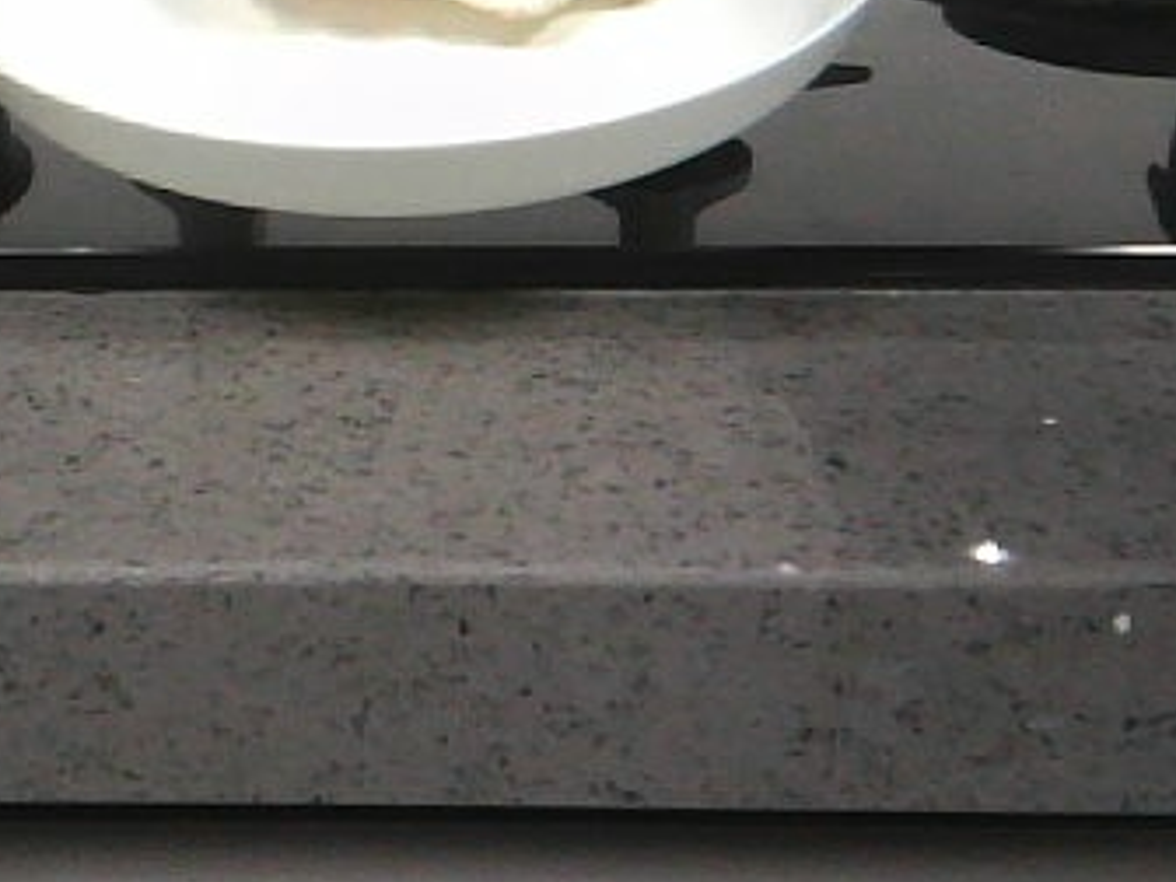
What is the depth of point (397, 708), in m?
0.24
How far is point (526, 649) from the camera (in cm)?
23.5
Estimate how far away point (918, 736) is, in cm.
24.0
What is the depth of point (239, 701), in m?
0.24
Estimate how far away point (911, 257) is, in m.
0.31
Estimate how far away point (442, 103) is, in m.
0.29
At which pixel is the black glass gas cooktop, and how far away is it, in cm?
(1167, 29), 44.3 cm
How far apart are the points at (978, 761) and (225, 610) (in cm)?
10.7
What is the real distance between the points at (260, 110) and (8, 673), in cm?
10.5
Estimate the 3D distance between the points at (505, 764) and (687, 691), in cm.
2.8
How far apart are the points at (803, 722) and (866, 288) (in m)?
0.10
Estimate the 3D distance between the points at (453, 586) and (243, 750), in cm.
4.0
